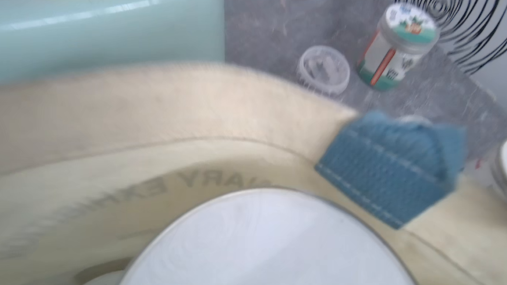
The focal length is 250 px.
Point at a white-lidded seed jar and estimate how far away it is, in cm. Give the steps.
Pixel: (407, 34)
Opposite edges: (375, 33), (417, 62)
Size in pixels = sqrt((417 - 375)**2 + (62 - 33)**2) = 51 px
Real size ~ 7.1 cm
Depth = focal length * real size / size in pixels = 250 * 7.1 / 51 = 34.8 cm
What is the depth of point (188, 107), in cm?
8.4
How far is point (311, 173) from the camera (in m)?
0.100
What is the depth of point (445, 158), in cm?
7.6
